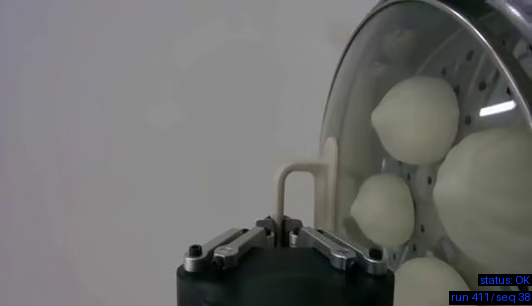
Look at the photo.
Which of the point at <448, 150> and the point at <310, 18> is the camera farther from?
point at <310, 18>
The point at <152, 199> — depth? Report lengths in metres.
0.471
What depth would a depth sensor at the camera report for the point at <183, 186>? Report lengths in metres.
0.476
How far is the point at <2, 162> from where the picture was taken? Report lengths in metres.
0.453
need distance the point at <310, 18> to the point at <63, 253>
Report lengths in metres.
0.598
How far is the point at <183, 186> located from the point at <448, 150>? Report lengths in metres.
0.396
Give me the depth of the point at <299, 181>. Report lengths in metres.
0.494
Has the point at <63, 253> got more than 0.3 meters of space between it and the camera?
yes
